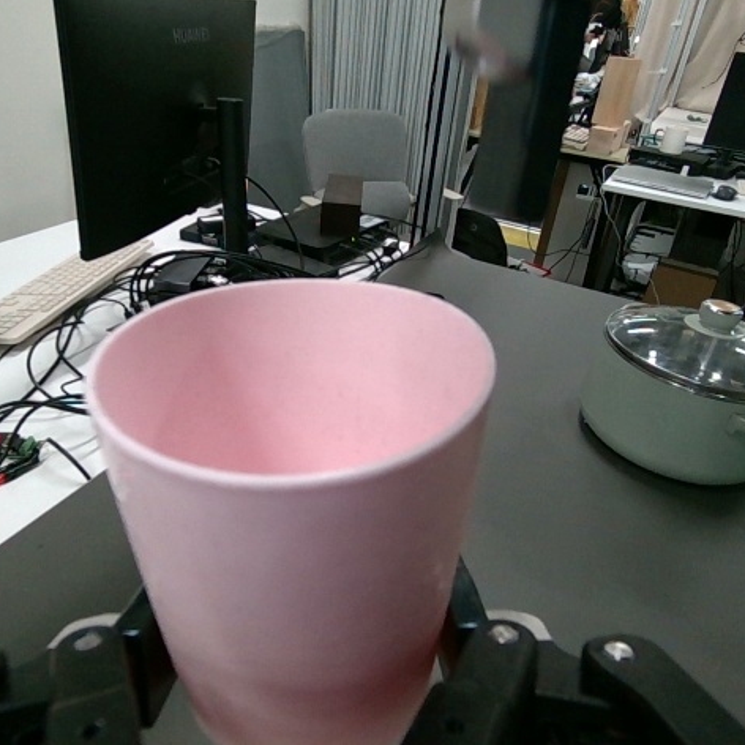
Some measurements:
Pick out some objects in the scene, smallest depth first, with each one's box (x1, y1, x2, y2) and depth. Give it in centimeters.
- black box: [320, 174, 363, 237]; 121.0 cm
- silver laptop: [611, 164, 713, 199]; 216.9 cm
- gray office chair: [303, 109, 412, 219]; 222.1 cm
- white mug: [655, 125, 688, 155]; 230.3 cm
- cardboard box: [644, 259, 718, 308]; 274.4 cm

